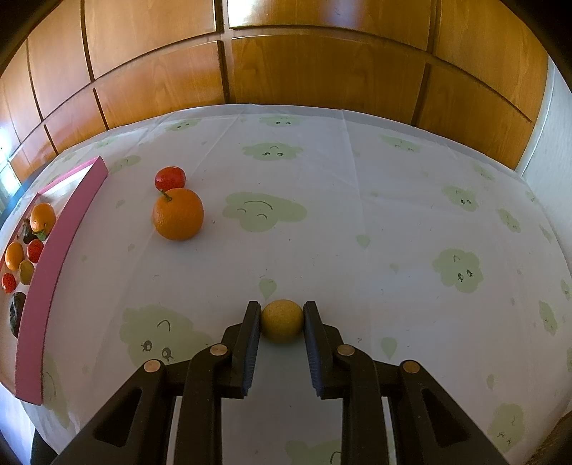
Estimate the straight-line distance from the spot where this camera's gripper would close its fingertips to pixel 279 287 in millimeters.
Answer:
15

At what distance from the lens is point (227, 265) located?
14.6 centimetres

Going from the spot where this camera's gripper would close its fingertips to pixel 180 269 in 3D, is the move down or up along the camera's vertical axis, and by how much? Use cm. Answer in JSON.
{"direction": "up", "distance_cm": 2.3}

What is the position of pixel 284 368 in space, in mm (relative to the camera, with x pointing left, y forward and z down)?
(-1, 107, 64)

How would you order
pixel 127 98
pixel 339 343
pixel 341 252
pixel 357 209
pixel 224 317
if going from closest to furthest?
1. pixel 339 343
2. pixel 224 317
3. pixel 341 252
4. pixel 357 209
5. pixel 127 98

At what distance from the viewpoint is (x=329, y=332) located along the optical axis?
0.095 metres

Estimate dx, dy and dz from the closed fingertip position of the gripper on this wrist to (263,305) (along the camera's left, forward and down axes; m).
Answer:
(0.012, 0.000, -0.003)

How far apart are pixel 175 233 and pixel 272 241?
0.070 meters

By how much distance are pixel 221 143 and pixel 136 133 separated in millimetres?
229

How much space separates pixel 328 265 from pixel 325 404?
0.088 m

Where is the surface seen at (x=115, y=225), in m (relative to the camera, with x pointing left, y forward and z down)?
(0.161, 0.168, -0.024)

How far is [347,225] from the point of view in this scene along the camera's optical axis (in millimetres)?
169

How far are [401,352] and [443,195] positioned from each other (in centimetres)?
19.3

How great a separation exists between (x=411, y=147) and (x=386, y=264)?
0.236 m

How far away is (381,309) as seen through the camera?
0.415 feet

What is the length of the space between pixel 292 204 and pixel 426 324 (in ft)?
0.460

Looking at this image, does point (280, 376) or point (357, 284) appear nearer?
point (280, 376)

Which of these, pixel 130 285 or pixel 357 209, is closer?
pixel 130 285

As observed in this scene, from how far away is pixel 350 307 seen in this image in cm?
12.9

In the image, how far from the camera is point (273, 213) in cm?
17.6

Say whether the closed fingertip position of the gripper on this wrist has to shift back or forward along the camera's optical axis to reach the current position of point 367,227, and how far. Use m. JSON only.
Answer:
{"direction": "forward", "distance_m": 0.039}

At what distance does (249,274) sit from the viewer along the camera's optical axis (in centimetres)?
14.2

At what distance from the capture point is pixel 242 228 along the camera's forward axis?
0.544 ft

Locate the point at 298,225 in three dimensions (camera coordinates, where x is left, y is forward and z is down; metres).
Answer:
(-0.013, 0.168, -0.019)

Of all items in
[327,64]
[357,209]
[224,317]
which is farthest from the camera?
[327,64]

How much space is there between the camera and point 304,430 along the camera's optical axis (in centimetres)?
8.5

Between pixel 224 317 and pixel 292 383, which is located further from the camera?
pixel 224 317
